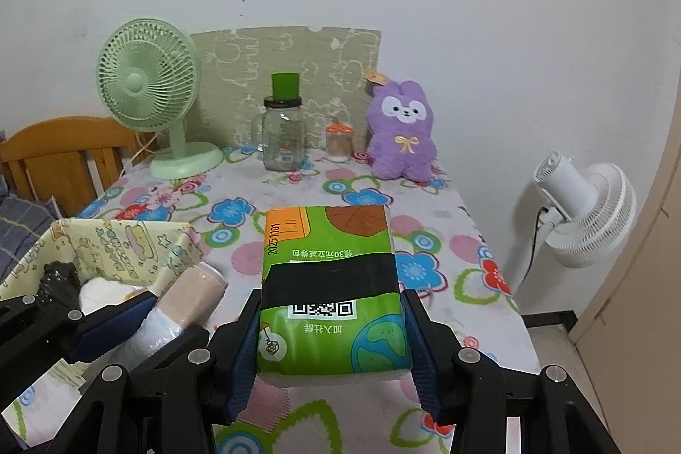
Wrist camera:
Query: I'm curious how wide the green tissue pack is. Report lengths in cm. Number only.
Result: 4.8
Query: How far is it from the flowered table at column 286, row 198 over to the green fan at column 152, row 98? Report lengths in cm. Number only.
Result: 29.5
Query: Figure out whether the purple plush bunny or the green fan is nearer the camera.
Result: green fan
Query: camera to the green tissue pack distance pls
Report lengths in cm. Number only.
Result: 11.0
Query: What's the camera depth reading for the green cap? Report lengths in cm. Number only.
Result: 50.3
